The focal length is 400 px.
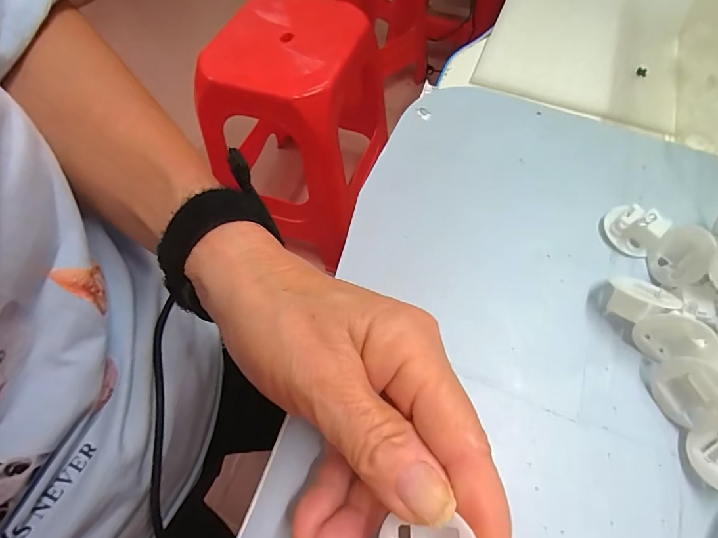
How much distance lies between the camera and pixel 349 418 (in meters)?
0.128

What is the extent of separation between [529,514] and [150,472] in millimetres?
222

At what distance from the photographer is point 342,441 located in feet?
0.422

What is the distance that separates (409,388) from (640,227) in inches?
6.85

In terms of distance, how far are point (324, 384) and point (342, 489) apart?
0.183ft

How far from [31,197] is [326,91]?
0.584 meters

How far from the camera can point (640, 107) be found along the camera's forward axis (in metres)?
0.391

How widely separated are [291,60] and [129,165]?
0.656m

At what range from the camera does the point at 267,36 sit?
752 millimetres

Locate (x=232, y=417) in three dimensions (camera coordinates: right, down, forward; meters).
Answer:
(-0.123, 0.147, 0.403)

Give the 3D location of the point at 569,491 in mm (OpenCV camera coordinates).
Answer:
(93, 98, 175)

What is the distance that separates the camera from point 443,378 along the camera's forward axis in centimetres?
13.3

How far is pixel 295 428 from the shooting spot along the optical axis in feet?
0.598

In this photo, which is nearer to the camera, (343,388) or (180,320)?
(343,388)

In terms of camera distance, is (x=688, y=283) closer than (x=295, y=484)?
No

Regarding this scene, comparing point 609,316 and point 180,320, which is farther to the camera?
point 180,320

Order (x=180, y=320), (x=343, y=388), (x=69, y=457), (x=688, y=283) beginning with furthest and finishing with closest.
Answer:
(x=180, y=320), (x=69, y=457), (x=688, y=283), (x=343, y=388)

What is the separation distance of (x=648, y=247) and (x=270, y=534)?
0.240 m

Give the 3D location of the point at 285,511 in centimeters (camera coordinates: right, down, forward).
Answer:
(-3.1, 10.4, 17.5)

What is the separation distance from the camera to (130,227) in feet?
0.691

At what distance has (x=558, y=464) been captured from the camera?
17.9 centimetres

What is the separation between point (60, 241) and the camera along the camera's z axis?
199mm

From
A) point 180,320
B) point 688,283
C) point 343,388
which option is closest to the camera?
point 343,388
